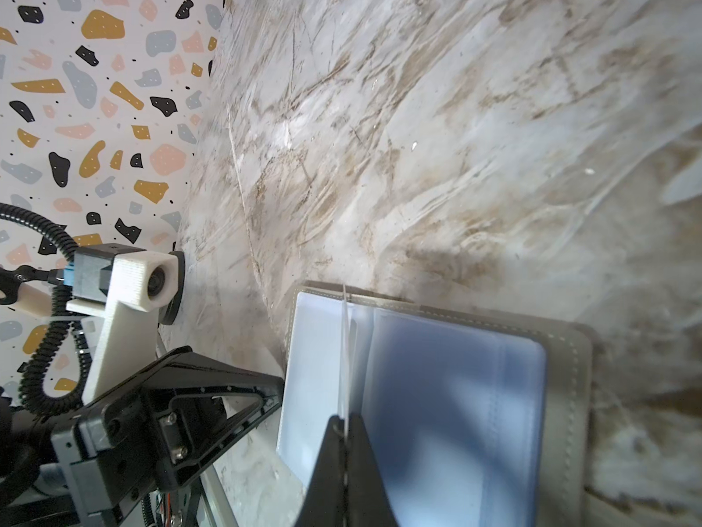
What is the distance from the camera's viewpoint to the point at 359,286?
165 millimetres

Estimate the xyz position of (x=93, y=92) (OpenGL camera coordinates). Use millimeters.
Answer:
(-437, 272, -490)

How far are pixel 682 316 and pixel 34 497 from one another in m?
0.317

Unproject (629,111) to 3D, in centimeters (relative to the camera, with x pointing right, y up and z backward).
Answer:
(8.4, 4.3, -9.0)

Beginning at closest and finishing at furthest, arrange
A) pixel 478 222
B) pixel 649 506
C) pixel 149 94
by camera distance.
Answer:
pixel 649 506, pixel 478 222, pixel 149 94

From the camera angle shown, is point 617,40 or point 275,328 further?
point 275,328

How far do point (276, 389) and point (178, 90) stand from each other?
61.2 cm

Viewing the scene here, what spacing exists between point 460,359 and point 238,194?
297mm

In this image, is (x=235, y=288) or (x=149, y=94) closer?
(x=235, y=288)

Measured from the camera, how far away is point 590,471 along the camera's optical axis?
8.5 centimetres

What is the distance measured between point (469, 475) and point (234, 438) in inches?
5.73

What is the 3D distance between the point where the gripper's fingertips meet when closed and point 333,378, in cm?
6.2

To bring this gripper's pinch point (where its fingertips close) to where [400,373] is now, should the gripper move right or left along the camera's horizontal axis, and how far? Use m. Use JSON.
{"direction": "right", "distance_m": 0.023}

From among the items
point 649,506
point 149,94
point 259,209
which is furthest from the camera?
point 149,94

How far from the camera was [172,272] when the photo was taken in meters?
0.195

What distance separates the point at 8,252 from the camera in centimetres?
45.6

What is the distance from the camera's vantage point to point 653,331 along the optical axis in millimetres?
80

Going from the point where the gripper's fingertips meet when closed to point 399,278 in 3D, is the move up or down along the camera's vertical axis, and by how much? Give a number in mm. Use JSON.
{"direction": "up", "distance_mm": 43}

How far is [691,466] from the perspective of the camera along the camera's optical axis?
0.072 metres

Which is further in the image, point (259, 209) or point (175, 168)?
point (175, 168)

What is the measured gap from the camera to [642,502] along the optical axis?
77 mm

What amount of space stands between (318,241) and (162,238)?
525mm

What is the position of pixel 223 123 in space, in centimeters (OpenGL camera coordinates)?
(-18.4, 18.7, -41.7)

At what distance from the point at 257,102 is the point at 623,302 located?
0.353 meters

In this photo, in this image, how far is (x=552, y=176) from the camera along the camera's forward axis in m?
0.103

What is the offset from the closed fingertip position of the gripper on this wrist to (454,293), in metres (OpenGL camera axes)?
(0.045, 0.038, -0.028)

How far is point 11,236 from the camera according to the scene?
45.7cm
